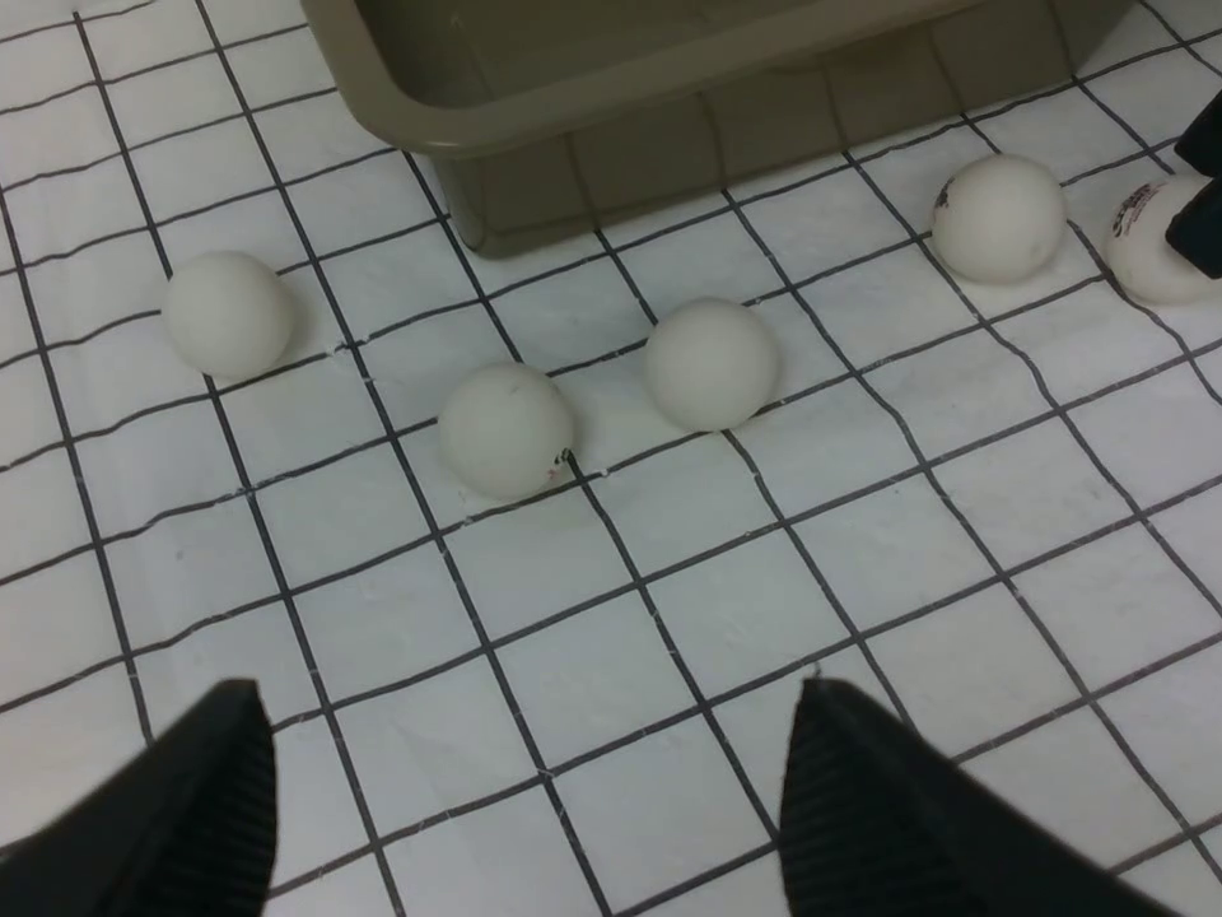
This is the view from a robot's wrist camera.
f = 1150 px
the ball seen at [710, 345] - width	4.0 cm.
